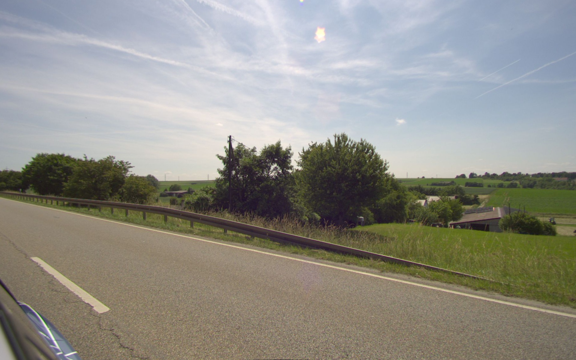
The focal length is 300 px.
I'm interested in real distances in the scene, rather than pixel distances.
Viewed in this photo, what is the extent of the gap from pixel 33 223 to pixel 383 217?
64.7 meters

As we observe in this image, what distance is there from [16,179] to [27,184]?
14.5ft

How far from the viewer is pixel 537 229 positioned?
59.3 meters

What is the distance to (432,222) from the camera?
193ft

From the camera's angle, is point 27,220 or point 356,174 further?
point 356,174

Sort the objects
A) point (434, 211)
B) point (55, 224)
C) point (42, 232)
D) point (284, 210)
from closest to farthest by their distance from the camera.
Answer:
point (42, 232)
point (55, 224)
point (284, 210)
point (434, 211)

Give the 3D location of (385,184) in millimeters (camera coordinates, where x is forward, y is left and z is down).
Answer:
(22961, -7814, 450)

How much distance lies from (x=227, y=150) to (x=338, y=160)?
15.0m

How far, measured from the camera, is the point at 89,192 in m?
23.8

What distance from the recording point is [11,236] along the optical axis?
8817 millimetres

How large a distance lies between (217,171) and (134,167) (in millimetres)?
11661

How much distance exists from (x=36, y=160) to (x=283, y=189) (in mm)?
80575

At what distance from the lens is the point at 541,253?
16.8m

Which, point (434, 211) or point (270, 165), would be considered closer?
point (270, 165)

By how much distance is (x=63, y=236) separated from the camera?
9.07 meters

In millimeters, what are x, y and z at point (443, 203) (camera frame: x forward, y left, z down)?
(73039, -39033, 5733)

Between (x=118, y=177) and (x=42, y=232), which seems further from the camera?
(x=118, y=177)

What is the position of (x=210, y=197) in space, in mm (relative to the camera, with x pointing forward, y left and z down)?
(32591, 7961, 1946)

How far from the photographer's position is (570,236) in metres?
25.4

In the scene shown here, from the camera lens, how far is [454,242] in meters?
21.1

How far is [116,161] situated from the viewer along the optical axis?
25.5 m

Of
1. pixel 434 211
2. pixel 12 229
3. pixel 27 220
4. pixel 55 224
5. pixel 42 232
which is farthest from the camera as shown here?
pixel 434 211

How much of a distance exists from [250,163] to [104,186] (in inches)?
567
